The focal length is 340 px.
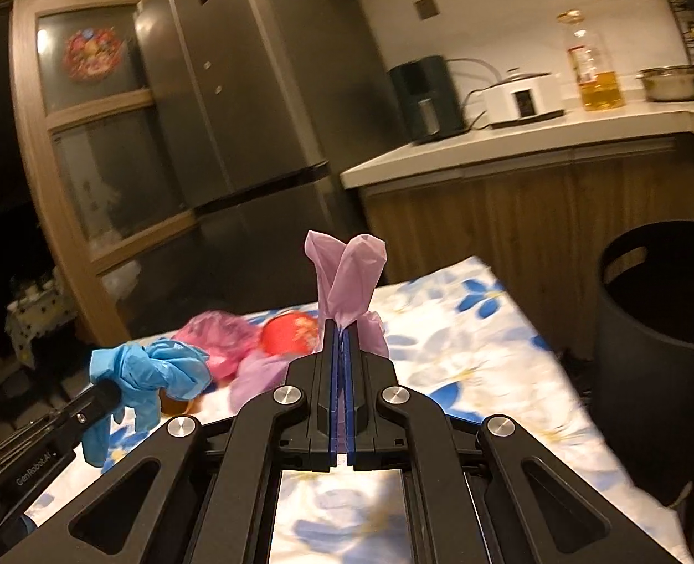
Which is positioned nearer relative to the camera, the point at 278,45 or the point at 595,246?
the point at 595,246

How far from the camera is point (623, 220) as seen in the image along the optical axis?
60.2 centimetres

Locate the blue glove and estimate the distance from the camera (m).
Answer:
[150, 365], 0.176 m

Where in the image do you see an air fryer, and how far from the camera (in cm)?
[427, 96], 99.6 cm

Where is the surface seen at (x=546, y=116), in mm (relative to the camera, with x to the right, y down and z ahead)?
(594, -467, 777)

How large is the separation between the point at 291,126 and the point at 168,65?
0.669 m

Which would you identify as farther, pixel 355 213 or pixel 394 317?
pixel 355 213

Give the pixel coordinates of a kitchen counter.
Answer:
(510, 143)

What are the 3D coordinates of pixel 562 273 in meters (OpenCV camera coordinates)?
(0.567, -0.008, 0.759)

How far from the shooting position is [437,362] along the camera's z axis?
1.147 ft

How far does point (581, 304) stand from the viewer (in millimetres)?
765

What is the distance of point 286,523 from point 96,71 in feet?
5.325

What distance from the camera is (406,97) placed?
1.023 meters

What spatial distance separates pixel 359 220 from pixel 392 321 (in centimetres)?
60.7

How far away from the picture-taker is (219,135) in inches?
38.43

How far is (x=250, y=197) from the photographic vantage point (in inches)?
41.24

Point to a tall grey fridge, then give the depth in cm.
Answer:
[244, 88], 82.8 cm

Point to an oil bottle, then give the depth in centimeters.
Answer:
(596, 71), 66.2 centimeters

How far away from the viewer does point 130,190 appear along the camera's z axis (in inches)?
45.75

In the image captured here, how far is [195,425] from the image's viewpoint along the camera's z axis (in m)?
0.073

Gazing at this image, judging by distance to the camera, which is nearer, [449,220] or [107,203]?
[449,220]

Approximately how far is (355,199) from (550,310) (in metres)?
0.671

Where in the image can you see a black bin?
(687,337)
